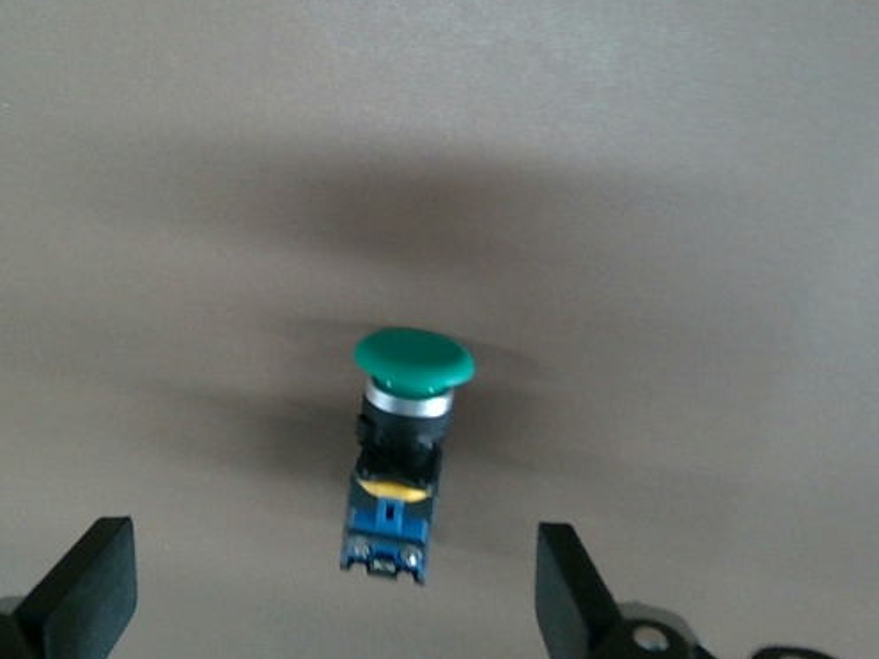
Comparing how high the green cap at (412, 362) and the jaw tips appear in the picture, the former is higher.
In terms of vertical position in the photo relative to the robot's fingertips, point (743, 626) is further down.
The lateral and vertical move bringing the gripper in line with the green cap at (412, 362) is 19 millimeters right and 31 millimeters up.
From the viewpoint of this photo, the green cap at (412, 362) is 214 millimeters away.
